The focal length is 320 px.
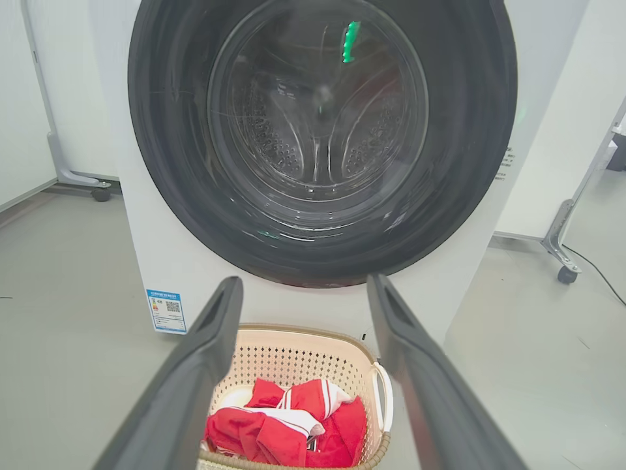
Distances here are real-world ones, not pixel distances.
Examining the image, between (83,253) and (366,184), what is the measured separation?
2.286 feet

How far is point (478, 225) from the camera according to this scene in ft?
1.53

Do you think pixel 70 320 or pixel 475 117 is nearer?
pixel 475 117

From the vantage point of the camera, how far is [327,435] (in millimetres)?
396

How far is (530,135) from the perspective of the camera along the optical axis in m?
0.41

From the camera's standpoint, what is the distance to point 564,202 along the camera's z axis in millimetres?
1020

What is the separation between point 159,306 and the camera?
578 millimetres

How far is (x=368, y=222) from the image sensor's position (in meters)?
0.45

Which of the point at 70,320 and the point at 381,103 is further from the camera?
the point at 70,320

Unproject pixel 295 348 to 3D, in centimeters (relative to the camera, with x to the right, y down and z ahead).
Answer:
(-2.9, 18.7, 51.6)

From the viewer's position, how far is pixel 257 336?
518 mm

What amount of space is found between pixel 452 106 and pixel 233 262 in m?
0.35

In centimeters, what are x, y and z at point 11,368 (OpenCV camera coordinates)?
(-48.5, 21.4, 46.6)

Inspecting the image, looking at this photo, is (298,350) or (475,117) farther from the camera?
(298,350)

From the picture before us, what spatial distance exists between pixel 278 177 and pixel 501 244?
1.00 meters

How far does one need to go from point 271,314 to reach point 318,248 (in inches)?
7.68

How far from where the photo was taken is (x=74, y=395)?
46.1 cm
